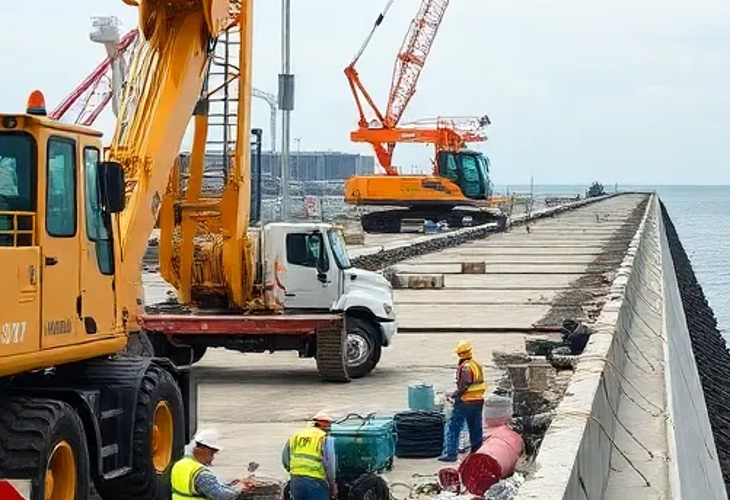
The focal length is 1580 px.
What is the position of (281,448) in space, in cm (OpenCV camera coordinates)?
(-94, 225, 1800)

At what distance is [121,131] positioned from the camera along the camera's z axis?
19.8m

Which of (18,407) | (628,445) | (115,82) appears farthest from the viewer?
(115,82)

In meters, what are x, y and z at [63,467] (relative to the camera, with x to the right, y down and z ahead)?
(-2.44, 1.76, 12.97)

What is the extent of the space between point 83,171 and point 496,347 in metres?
14.8

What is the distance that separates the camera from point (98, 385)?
47.2ft

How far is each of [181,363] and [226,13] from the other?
6.29 metres

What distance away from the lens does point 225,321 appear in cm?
2392

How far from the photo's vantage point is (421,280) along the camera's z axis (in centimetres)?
4164

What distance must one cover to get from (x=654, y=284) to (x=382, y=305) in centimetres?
1855

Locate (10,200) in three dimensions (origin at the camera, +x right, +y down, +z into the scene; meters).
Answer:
(-2.84, -0.40, 12.89)

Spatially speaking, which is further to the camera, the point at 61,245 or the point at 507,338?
the point at 507,338

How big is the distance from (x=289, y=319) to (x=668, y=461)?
8.08 metres

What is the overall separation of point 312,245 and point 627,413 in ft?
21.0

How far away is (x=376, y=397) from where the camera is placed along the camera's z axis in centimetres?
2209

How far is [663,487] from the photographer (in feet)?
53.5

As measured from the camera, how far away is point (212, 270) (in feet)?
81.4

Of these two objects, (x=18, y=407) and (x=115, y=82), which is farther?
(x=115, y=82)

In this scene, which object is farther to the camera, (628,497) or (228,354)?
(228,354)

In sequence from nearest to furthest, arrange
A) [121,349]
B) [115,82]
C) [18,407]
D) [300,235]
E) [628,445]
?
[18,407], [121,349], [628,445], [300,235], [115,82]

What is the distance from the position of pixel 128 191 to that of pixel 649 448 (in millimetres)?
6797

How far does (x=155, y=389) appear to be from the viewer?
14622mm

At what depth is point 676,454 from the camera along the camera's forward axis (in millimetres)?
17345
